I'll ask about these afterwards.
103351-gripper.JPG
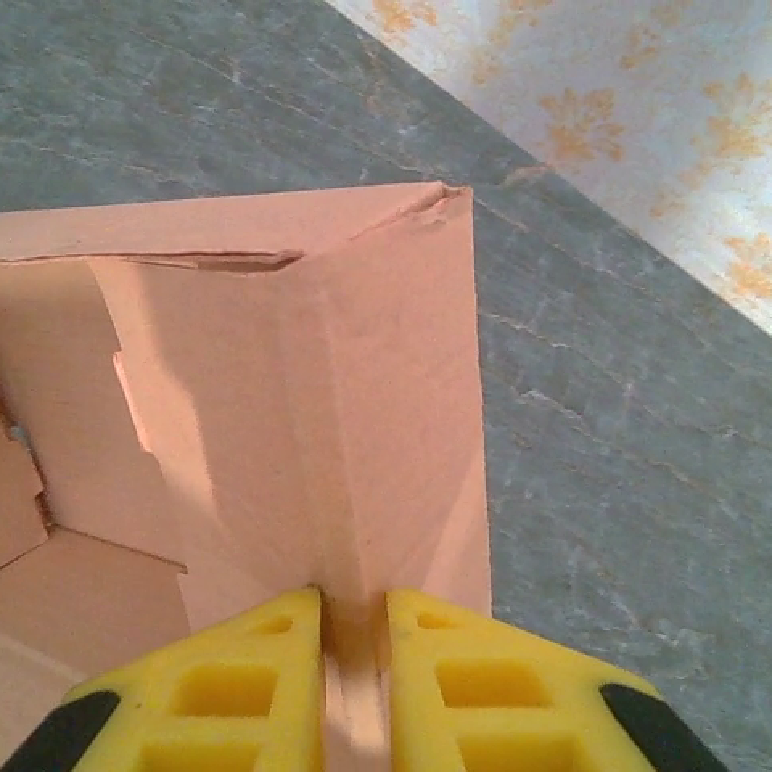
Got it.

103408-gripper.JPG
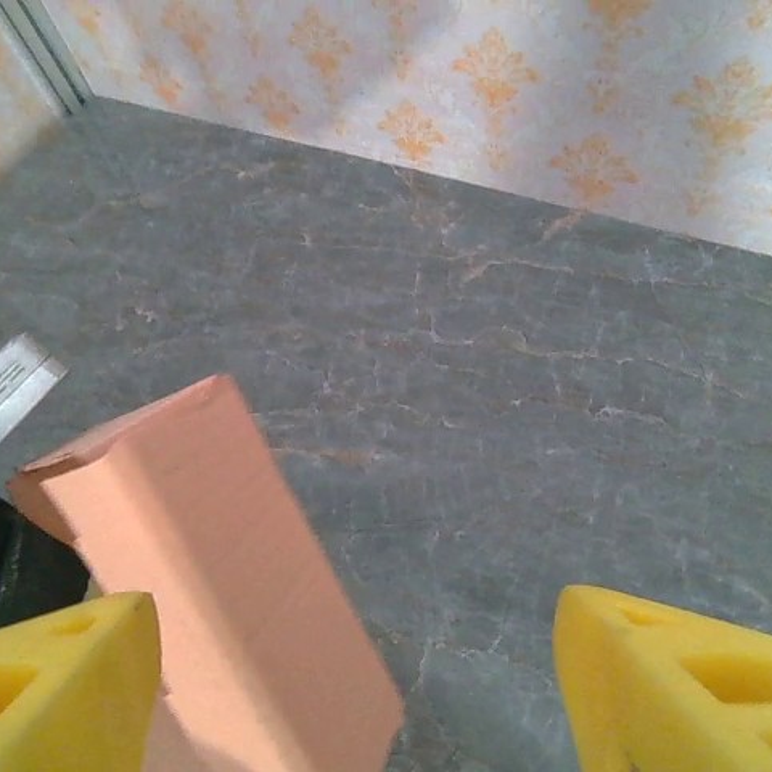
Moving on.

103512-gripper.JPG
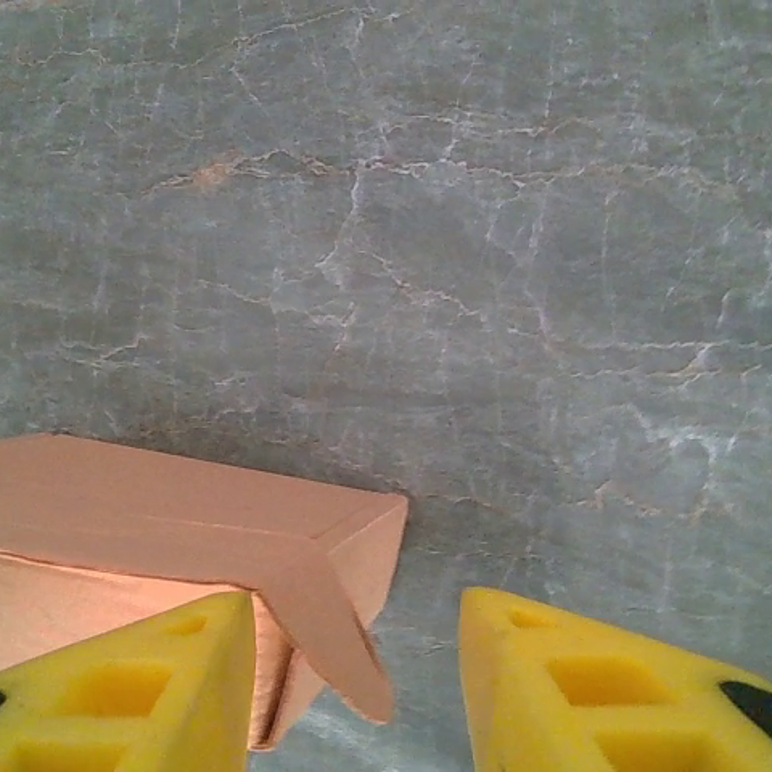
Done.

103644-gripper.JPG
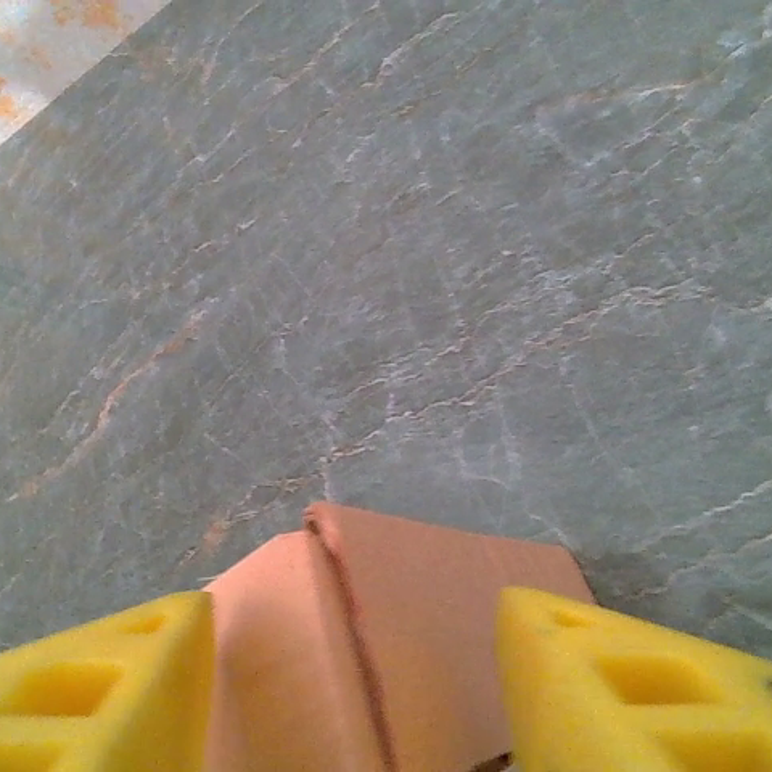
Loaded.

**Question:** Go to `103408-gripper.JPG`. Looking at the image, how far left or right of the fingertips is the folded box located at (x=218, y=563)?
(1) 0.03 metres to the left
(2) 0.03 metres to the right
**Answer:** 1

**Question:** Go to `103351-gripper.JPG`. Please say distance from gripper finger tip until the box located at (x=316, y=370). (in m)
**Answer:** 0.04 metres

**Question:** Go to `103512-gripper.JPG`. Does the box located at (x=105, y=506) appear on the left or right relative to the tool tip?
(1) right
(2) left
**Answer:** 2

